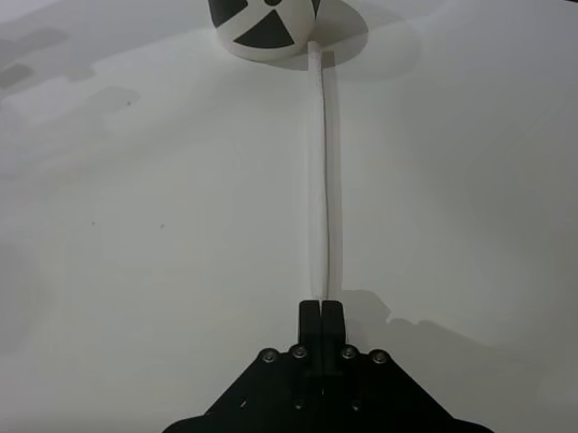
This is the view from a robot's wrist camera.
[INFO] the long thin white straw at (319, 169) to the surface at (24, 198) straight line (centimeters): 14.7
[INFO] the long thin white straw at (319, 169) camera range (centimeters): 22.7
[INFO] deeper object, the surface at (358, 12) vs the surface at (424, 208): surface at (358, 12)
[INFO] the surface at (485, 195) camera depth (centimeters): 22.7
